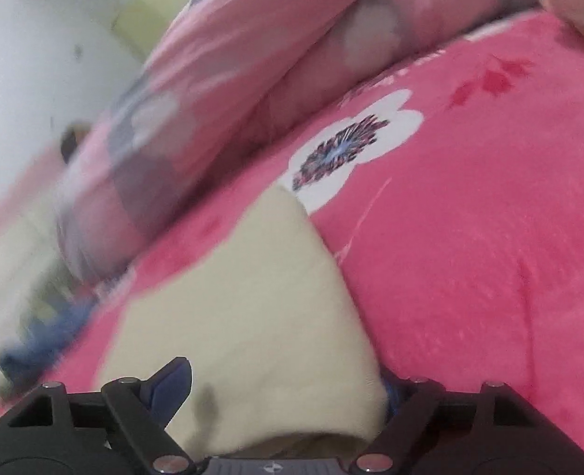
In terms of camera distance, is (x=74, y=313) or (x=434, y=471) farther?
(x=74, y=313)

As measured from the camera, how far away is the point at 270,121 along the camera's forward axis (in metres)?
0.650

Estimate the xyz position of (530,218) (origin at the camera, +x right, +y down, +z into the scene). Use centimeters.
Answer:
(11.8, -1.3, 14.5)

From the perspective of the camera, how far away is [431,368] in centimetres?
12.2

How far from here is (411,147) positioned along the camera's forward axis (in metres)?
0.297

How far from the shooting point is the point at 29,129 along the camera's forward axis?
51.00 inches

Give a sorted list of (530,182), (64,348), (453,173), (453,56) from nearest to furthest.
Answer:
(530,182) < (453,173) < (453,56) < (64,348)

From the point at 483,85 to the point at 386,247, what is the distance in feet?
0.814

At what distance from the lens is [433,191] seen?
220 mm

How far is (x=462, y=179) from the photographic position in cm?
20.9

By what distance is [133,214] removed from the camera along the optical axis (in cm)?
66.8

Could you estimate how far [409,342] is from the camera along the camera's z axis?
0.459ft

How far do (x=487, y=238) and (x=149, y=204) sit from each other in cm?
64.0

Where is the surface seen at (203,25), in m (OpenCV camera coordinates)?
(-0.136, -0.347, 0.478)

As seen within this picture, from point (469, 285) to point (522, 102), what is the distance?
20.8 centimetres

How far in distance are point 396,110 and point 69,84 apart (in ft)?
6.419

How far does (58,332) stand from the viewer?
0.602 meters

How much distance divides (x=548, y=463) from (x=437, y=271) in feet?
0.402

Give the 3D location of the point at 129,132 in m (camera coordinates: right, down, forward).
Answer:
(-0.299, -0.204, 0.586)

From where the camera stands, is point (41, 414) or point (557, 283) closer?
point (41, 414)

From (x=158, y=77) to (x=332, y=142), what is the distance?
13.08 inches

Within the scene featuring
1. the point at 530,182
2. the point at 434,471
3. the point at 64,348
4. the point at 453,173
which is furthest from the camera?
the point at 64,348

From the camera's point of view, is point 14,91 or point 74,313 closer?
point 74,313
